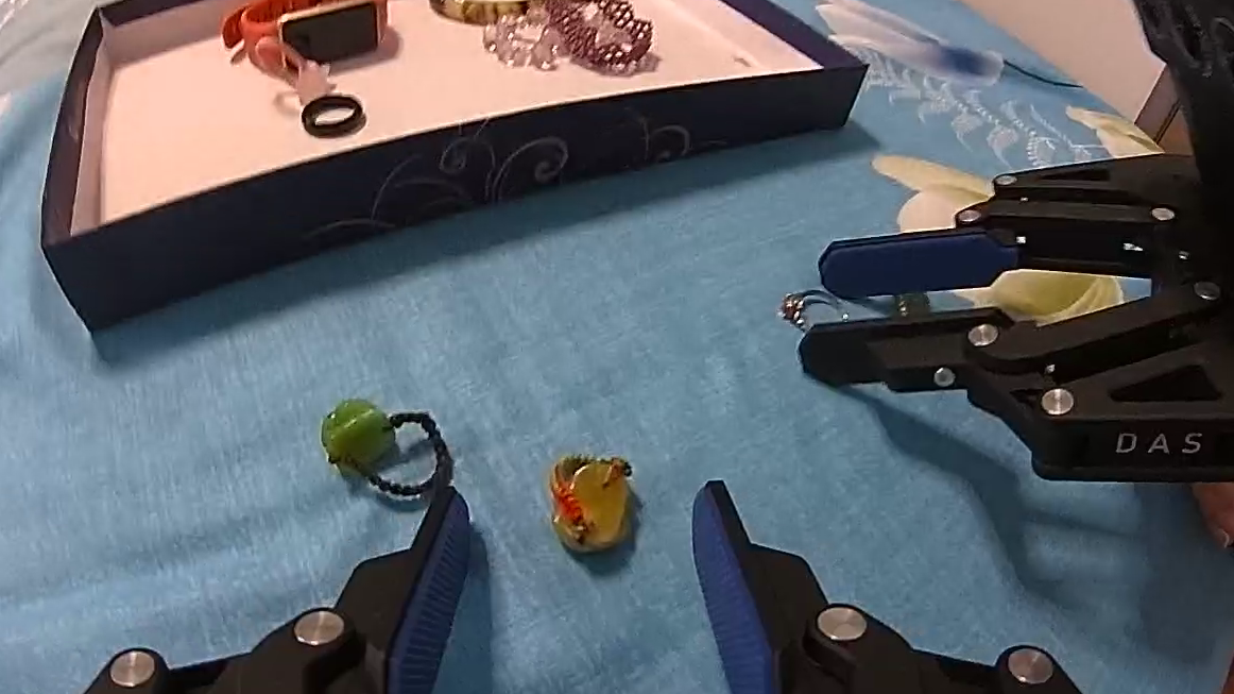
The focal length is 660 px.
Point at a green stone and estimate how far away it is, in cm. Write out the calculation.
Position in the image: (358, 435)
Opposite edges: (357, 399), (357, 468)
Span in the image = 468 - 399 = 69 px
Physical span ≈ 1.4 cm
Depth = focal length × physical span / span in the image = 660 × 1.4 / 69 = 13.4 cm
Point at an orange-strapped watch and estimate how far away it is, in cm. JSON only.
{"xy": [328, 17], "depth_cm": 22.3}
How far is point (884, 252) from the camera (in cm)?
17.4
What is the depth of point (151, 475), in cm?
12.1
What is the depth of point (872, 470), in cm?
15.0
